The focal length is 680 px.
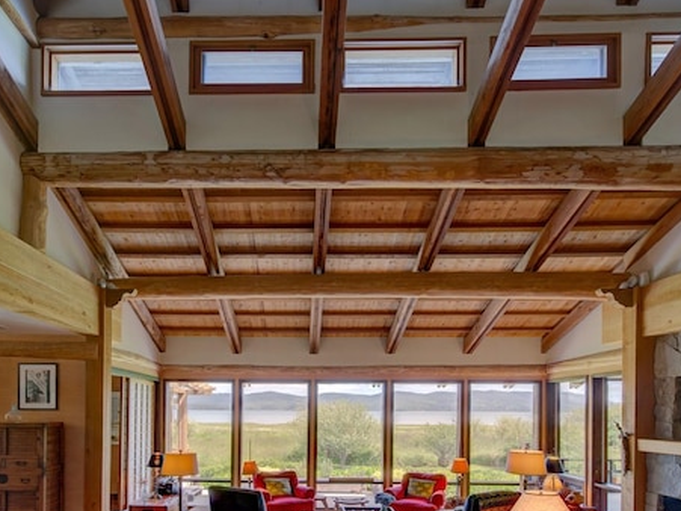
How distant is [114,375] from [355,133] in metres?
5.31

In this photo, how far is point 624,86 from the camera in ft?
20.9

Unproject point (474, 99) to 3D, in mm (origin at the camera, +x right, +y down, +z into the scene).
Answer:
(1197, -1402, 6268)

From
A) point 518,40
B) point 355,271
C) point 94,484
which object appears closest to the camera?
point 518,40

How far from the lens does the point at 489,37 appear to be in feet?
21.2

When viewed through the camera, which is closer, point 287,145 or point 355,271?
point 287,145

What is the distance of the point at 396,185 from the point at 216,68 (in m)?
2.06

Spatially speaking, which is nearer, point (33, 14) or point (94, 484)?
point (33, 14)

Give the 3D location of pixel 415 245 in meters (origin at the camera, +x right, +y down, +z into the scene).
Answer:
(0.92, -0.12, 8.46)

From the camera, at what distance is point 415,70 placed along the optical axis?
6507 millimetres

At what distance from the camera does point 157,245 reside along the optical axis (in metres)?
8.25

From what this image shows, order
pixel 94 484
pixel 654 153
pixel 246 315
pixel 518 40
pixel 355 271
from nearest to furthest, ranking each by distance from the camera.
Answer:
pixel 518 40
pixel 654 153
pixel 94 484
pixel 355 271
pixel 246 315

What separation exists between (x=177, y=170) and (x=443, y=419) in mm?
7606

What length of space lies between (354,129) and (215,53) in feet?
5.16

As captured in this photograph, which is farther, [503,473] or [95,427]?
[503,473]

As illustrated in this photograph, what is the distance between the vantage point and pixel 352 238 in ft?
27.2

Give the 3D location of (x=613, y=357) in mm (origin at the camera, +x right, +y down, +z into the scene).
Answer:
(3502, 1317, 9052)

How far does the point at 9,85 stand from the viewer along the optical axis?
5.57 m

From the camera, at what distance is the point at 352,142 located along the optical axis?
6.20 m

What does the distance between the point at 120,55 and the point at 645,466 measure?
23.2ft

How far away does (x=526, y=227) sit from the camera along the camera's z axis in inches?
315

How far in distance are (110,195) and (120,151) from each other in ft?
3.63

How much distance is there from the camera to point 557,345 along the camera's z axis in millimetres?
11339
